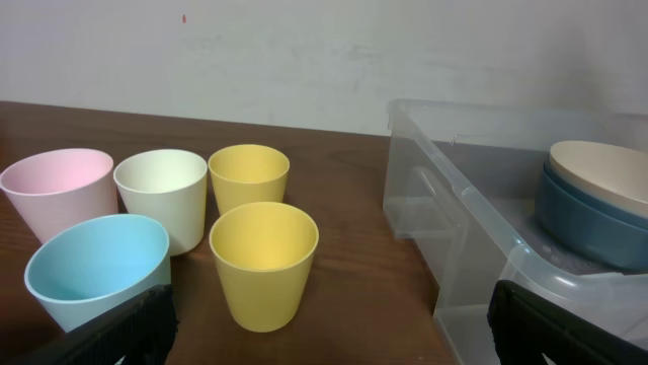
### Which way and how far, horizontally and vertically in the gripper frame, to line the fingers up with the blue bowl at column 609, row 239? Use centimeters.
right 29.1 cm and down 12.7 cm

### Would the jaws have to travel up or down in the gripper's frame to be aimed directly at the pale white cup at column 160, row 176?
down

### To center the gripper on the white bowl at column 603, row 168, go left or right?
right

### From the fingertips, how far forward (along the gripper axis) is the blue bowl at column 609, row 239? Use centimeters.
approximately 20.5 cm

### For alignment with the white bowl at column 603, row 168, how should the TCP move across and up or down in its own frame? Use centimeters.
right 31.3 cm and down 7.5 cm

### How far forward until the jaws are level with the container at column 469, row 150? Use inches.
approximately 12.4 in

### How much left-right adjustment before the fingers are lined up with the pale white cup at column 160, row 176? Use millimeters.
left 164 mm

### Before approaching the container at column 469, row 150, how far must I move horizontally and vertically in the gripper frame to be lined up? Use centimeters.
right 17.8 cm and down 7.1 cm

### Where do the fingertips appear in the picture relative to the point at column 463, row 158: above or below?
below

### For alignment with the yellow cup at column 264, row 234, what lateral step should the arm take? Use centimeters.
left 5.1 cm

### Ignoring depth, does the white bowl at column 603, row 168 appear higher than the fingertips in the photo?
yes

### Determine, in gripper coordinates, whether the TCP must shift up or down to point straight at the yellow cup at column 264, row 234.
down

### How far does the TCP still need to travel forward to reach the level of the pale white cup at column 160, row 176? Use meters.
approximately 0.223 m

